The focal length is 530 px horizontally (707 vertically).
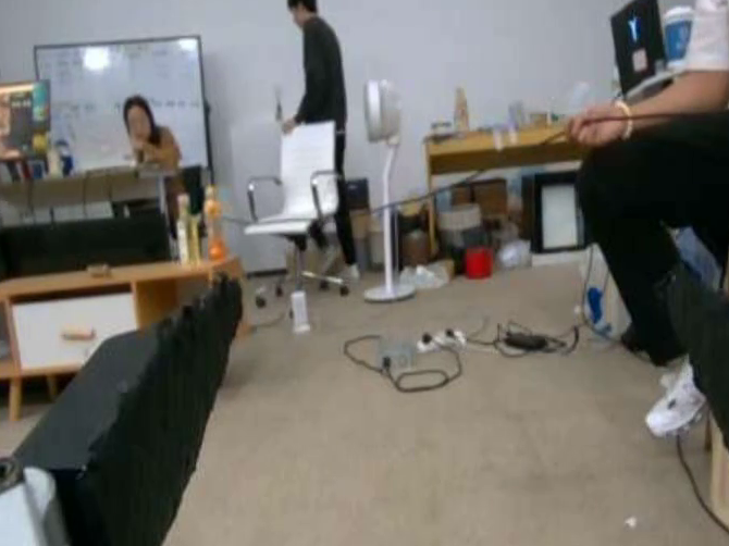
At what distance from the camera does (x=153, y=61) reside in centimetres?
476.0

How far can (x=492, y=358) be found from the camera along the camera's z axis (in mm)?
2038

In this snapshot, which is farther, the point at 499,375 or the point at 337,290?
the point at 337,290

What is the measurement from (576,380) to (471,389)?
35.7cm

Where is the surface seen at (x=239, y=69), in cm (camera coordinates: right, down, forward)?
(-106.6, -134.3, 483.4)

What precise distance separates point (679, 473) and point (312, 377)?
1345 millimetres

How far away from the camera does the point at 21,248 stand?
88.49 inches

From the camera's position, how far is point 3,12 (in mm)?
4954

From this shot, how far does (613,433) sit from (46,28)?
5294mm

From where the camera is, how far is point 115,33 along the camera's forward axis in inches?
193.26

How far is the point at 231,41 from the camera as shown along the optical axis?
482.4 cm

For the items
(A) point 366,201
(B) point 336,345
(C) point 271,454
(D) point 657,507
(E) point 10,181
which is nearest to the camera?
(D) point 657,507

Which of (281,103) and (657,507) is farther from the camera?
(281,103)

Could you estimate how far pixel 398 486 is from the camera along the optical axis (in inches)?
50.78

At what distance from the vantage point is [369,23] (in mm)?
4683

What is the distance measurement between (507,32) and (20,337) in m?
3.963

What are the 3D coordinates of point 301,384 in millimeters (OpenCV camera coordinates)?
(-230, 319, 2060)

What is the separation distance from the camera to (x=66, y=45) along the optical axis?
15.866 feet

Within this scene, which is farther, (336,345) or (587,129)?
(336,345)

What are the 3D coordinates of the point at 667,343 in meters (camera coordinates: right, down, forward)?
(0.666, 0.114, 1.100)

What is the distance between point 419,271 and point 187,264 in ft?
5.546

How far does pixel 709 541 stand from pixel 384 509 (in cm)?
66.7

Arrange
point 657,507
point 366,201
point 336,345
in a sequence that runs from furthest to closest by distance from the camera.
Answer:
1. point 366,201
2. point 336,345
3. point 657,507
